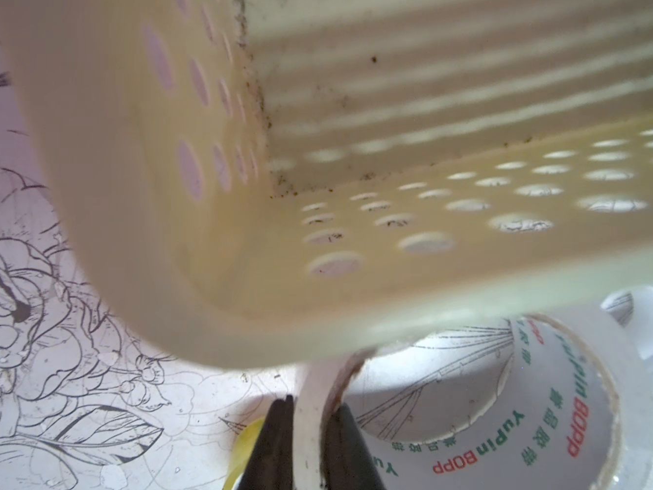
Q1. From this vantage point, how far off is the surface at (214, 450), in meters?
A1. 0.136

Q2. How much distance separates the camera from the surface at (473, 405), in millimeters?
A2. 140

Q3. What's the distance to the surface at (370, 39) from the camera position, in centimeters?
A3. 10.4

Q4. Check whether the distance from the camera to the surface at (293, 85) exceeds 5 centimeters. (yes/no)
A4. Yes.

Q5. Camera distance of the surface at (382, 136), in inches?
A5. 4.4

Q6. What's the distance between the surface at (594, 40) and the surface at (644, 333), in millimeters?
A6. 105

